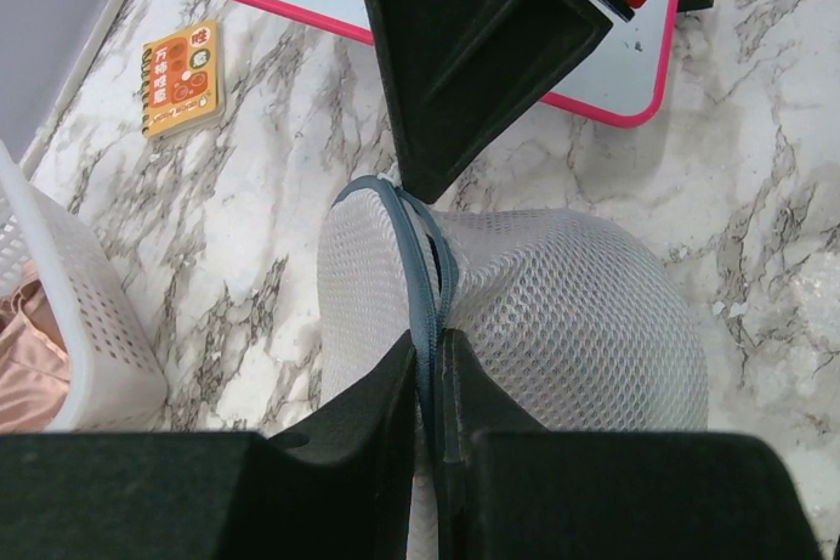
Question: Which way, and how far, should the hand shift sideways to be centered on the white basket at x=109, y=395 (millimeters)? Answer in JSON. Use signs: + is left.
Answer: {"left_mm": 207}

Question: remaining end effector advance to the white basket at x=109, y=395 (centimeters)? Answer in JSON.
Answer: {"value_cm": 7.0}

